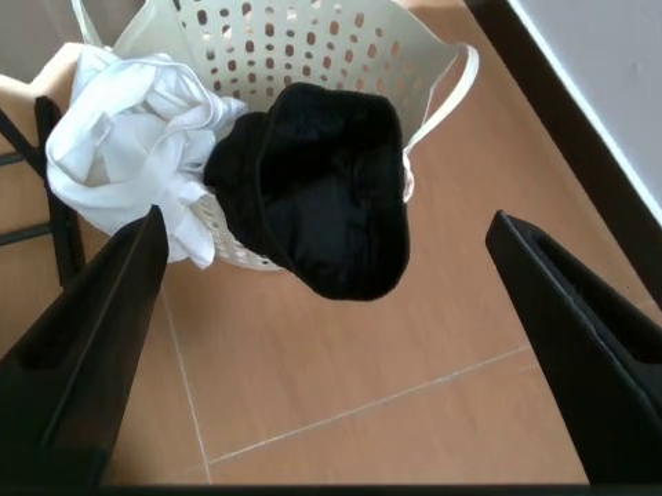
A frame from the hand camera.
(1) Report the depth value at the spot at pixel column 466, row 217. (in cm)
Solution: Approx. 88.2 centimetres
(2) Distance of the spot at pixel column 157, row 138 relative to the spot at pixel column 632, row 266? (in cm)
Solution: Approx. 88.1 centimetres
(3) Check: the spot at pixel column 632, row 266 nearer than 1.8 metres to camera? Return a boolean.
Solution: True
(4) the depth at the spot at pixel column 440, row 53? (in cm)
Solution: Approx. 55.8 centimetres
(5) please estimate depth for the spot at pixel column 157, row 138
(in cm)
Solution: Approx. 45.1 centimetres
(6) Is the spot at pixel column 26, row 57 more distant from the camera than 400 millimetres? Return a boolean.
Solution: True
